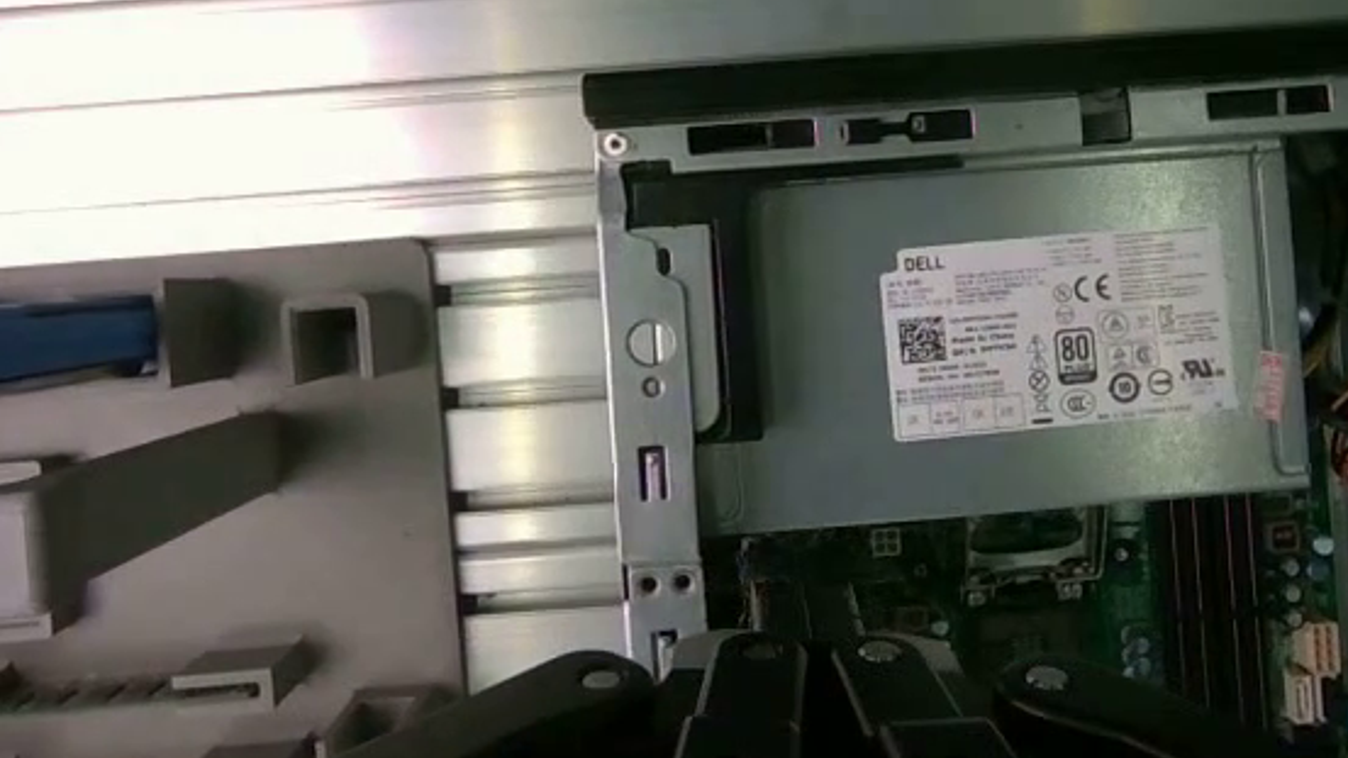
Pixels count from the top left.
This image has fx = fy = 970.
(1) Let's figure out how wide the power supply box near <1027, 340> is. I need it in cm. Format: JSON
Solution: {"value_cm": 7.6}
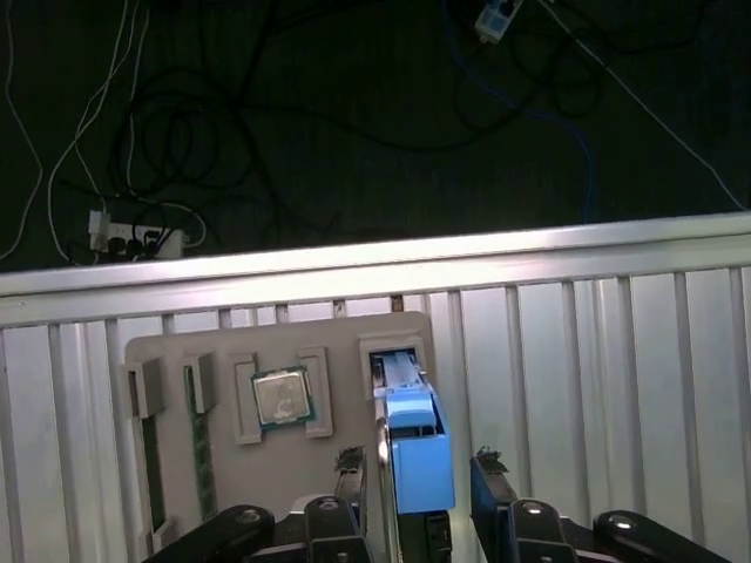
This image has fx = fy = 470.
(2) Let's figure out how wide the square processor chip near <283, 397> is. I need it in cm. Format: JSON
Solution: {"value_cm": 3.5}
